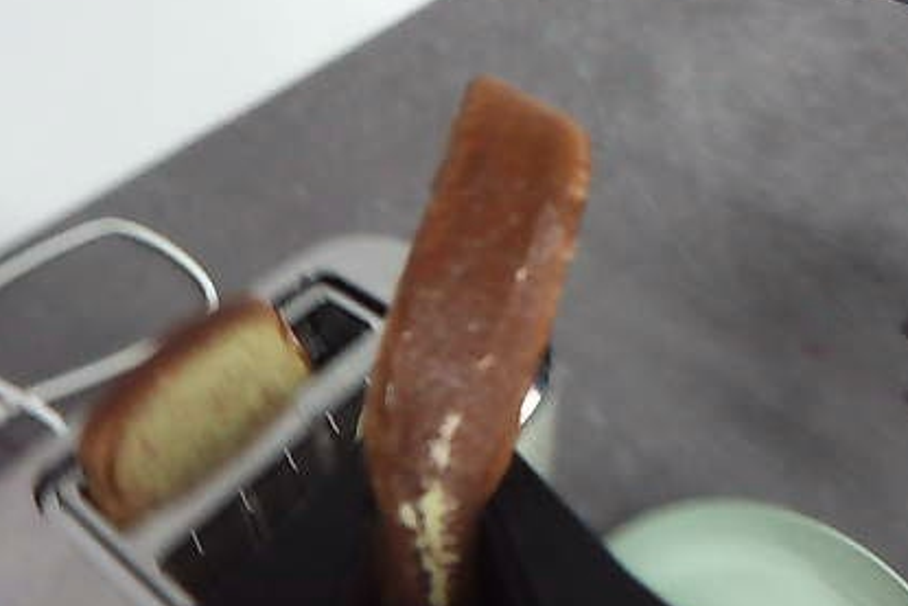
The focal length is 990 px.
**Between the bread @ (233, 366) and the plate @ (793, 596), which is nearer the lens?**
the bread

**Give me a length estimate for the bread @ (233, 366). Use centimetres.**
Roughly 10.3 centimetres at its longest.

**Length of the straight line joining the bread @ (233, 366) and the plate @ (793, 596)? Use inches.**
Just about 13.4 inches.

